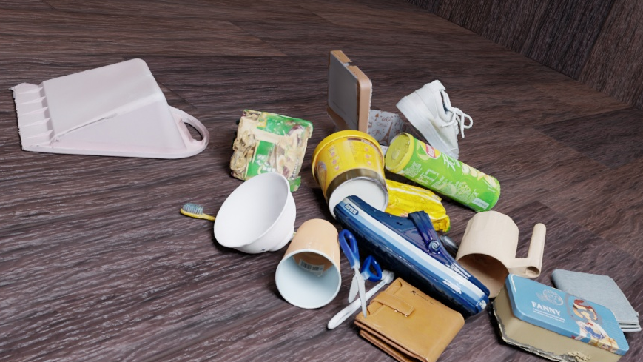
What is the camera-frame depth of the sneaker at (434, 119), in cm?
123.5
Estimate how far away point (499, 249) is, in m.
0.935
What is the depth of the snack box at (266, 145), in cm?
109.5
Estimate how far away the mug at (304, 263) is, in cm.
85.9
